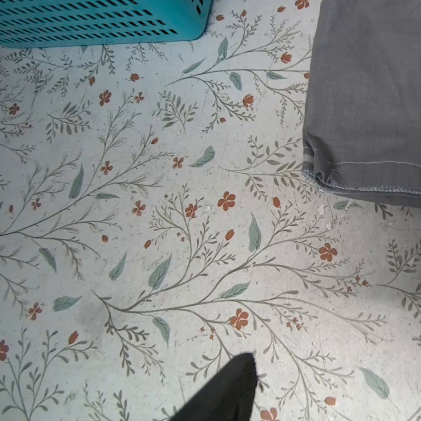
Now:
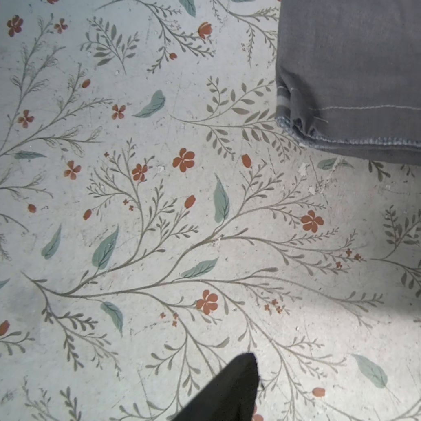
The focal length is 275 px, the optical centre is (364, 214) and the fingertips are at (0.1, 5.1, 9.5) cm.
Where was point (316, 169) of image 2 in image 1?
[332, 209]
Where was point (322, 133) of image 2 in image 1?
[337, 182]
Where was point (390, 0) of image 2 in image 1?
[391, 82]
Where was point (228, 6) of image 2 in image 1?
[266, 82]
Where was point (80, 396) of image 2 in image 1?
[130, 399]
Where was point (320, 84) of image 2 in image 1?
[337, 144]
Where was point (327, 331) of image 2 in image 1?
[338, 347]
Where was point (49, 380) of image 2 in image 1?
[105, 383]
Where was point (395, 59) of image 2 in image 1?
[395, 125]
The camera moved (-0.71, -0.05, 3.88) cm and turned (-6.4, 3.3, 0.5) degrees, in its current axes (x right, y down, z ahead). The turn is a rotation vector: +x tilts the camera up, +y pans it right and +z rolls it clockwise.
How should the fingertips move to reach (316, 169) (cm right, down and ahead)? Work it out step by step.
Match in image 1: (332, 209)
Lens distortion: small
Corrected for the turn = (332, 209) rotated by (6.4, -3.3, -0.5) degrees = (315, 178)
Disparity in y = 178 - 169 = 9 px, too small to triangulate
Estimated depth ~ 18.8 cm
Right of the camera ~ -3.3 cm
Down from the camera ~ -2.9 cm
From the fingertips = (right, down, depth) - fingertips = (-3.3, -2.9, 18.8) - (0.1, 5.1, 9.5) = (-3.4, -8.0, 9.3) cm
Between the fingers? no
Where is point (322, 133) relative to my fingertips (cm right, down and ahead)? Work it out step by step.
Match in image 1: (337, 182)
Lens distortion: small, but non-square pixels can throw off triangulation
Estimated depth ~ 15.8 cm
Right of the camera ~ -2.4 cm
Down from the camera ~ -4.3 cm
From the fingertips = (right, down, depth) - fingertips = (-2.4, -4.3, 15.8) - (0.1, 5.1, 9.5) = (-2.5, -9.4, 6.3) cm
Between the fingers? no
